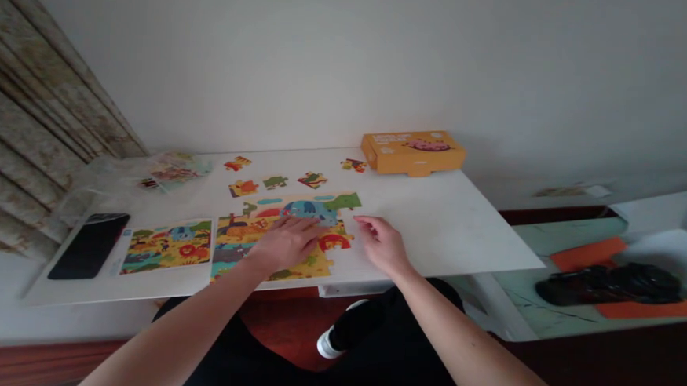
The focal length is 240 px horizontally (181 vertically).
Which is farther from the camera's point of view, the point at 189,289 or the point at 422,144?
the point at 422,144

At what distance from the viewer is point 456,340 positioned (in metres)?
0.36

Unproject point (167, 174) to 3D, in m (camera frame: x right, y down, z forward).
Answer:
(-0.423, -0.059, 0.523)

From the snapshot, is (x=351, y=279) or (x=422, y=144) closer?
(x=351, y=279)

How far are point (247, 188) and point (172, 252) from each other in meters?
0.23

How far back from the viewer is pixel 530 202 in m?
1.29

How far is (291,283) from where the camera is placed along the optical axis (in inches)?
16.88

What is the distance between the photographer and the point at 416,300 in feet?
1.32

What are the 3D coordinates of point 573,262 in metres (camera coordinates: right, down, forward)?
(0.635, 0.257, 0.841)

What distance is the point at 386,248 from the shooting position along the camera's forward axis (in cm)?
44.3

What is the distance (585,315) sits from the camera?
0.77m

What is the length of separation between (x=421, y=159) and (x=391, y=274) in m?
0.38

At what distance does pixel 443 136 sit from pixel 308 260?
542 mm

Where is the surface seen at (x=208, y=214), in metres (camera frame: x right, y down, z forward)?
(-0.292, 0.062, 0.490)

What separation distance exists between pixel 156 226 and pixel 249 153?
329mm

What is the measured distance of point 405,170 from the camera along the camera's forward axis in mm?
643

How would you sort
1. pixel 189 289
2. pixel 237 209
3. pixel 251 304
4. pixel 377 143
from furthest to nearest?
pixel 251 304 → pixel 377 143 → pixel 237 209 → pixel 189 289

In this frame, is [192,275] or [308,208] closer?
[192,275]

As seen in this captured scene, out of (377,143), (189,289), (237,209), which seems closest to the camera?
(189,289)

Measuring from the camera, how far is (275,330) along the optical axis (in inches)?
38.70

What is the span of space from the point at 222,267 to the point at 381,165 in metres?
0.46

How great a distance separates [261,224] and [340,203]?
185 millimetres

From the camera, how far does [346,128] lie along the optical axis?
676 mm
